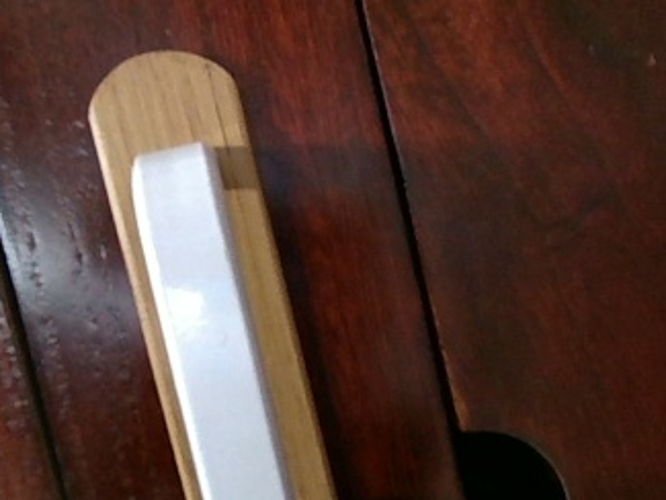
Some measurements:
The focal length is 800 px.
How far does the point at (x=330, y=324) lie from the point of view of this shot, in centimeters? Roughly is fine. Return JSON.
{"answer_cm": 16}
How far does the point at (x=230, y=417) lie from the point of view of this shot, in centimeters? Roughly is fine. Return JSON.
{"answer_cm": 13}
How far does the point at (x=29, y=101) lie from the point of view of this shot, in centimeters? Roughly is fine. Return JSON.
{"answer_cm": 16}
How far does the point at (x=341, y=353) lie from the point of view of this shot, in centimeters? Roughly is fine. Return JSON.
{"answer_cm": 16}
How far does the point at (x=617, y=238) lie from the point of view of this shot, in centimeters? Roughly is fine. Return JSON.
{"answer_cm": 17}
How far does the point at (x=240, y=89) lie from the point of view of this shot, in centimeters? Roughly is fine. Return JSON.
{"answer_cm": 16}
